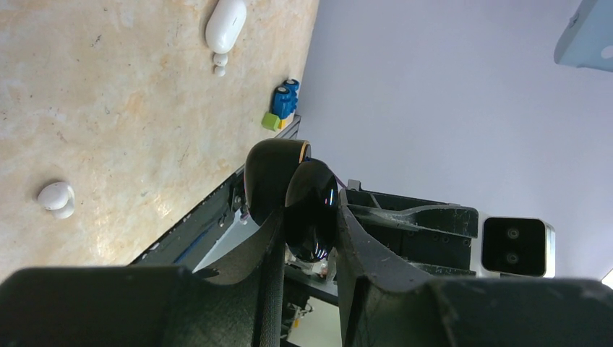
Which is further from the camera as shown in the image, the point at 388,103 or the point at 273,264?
the point at 388,103

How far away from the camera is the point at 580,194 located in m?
0.777

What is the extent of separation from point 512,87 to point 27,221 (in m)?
0.861

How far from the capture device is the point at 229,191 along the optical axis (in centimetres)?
54.4

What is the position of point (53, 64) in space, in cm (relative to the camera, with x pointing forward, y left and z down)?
(18.9, 15.8, -6.7)

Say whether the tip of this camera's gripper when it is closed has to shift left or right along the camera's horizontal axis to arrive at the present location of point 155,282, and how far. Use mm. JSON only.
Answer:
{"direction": "left", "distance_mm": 16}

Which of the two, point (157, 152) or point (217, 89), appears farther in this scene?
point (217, 89)

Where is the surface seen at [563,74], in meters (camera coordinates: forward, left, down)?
(0.678, -0.553, -0.218)

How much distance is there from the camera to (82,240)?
258mm

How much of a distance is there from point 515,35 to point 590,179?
0.405m

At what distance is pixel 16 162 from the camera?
0.187m

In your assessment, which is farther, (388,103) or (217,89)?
(388,103)

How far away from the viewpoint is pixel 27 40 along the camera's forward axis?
0.564ft

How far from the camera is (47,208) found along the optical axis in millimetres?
208

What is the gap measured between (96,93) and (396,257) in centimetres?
24.0

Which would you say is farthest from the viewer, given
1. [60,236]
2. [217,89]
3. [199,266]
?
[199,266]

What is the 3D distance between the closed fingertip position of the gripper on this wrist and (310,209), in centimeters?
2.3

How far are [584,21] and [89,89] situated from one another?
26.04 inches

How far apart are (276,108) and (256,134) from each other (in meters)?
0.065

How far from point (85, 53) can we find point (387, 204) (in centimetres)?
23.1

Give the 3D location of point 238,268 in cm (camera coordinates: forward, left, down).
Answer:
(7.8, 1.8, 2.4)

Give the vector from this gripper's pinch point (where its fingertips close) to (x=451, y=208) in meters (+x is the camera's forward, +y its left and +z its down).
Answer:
(0.067, -0.097, 0.005)

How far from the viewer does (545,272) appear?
215mm

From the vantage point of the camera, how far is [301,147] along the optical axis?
14.3cm

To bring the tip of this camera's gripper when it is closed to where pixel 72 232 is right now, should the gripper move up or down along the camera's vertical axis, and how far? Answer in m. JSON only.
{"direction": "down", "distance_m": 0.027}

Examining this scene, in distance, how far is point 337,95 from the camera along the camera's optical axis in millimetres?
835

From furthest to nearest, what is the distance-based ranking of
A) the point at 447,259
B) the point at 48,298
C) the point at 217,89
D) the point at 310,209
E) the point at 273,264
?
the point at 217,89, the point at 447,259, the point at 310,209, the point at 273,264, the point at 48,298
